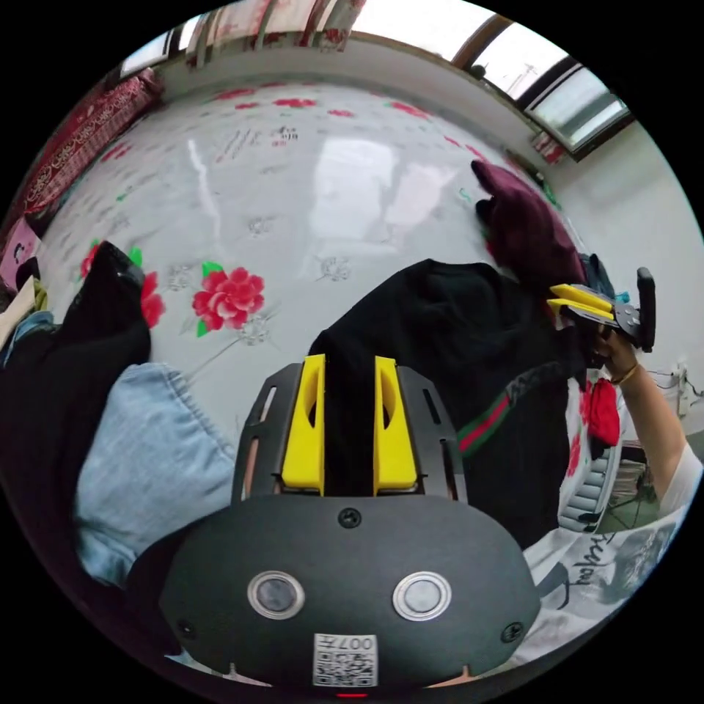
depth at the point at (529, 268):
30.0cm
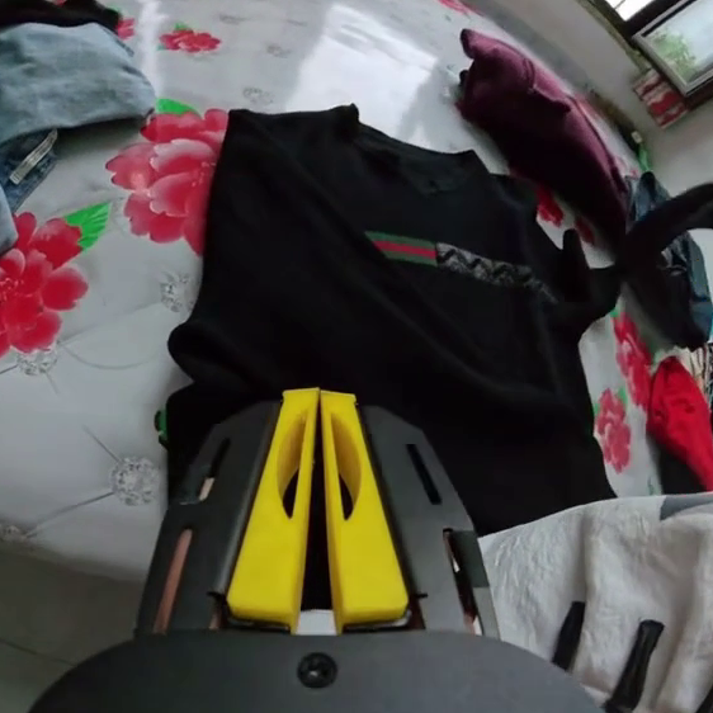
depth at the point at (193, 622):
4.9cm
